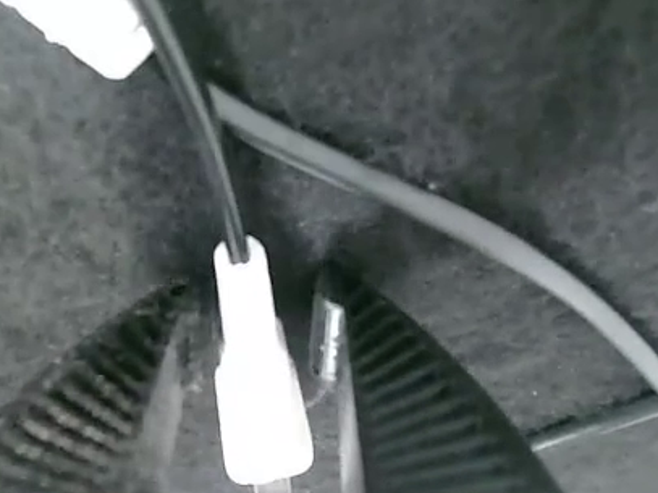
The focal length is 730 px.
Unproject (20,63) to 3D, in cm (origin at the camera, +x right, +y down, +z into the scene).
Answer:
(-3.7, -2.2, 8.5)

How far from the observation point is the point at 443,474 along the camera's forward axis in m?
0.09

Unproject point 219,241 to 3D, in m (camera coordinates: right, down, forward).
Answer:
(-0.017, -0.001, 0.111)

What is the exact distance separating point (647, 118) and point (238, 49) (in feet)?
0.20

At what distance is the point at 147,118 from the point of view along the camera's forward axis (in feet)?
0.30

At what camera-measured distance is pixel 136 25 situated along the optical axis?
0.266 feet

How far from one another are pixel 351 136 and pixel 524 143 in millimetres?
25

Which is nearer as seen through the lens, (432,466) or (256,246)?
(432,466)

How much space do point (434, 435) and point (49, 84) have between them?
6.5 centimetres

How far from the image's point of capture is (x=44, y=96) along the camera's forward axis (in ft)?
0.29

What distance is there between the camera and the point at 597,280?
132 mm

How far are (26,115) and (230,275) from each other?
1.49 inches

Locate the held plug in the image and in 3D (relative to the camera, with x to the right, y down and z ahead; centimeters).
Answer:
[261,377], at (-1.1, 2.0, 11.5)

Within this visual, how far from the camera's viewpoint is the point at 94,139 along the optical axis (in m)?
0.09

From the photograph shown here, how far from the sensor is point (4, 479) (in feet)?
0.27

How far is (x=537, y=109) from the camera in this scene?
103 mm

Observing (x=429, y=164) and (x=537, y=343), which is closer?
(x=429, y=164)
